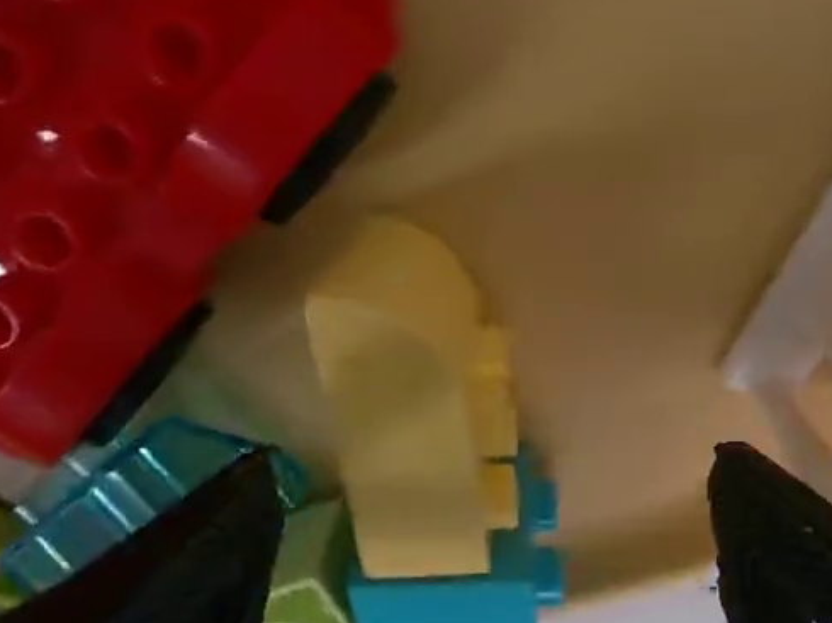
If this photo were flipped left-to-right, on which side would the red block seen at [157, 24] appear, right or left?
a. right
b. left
a
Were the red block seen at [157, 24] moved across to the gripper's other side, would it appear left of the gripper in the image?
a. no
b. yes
a
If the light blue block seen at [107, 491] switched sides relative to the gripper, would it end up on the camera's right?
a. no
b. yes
b
